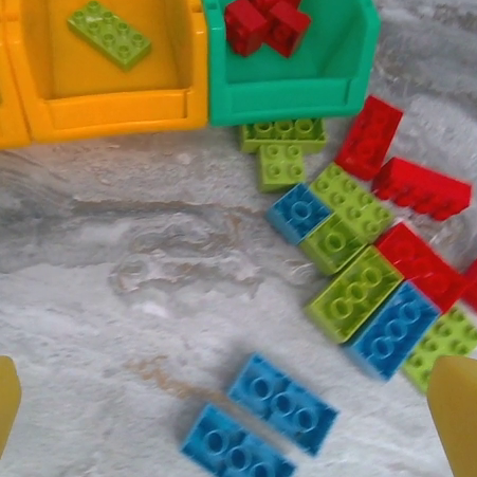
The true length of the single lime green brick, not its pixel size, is 6.5 cm.
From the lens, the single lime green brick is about 32.9 cm away.
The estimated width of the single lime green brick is 3.2 cm.
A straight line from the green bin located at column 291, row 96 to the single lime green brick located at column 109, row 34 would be 15.4 cm long.
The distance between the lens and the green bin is 30.0 cm.
